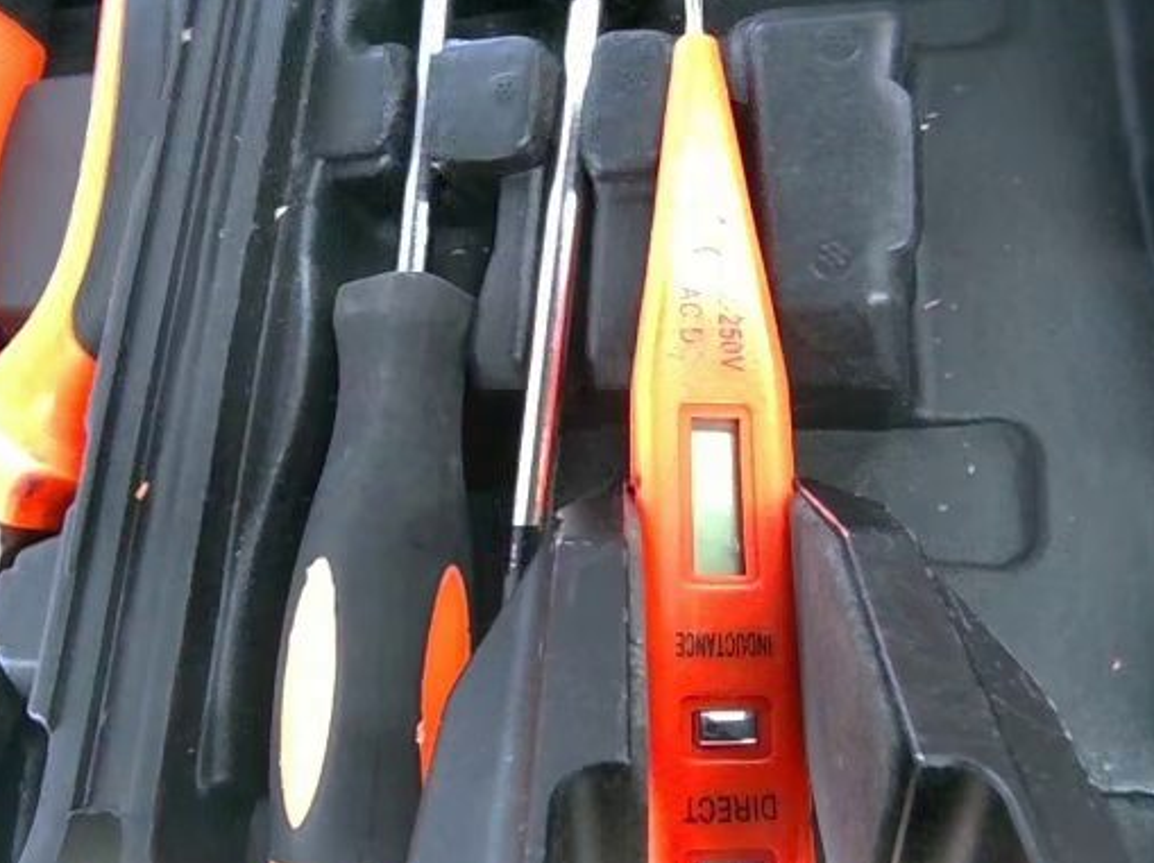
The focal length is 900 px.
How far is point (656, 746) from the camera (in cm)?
8.7
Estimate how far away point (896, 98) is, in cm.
11.1
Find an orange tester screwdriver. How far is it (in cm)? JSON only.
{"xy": [701, 465], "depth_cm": 9.4}
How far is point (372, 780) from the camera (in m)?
0.106
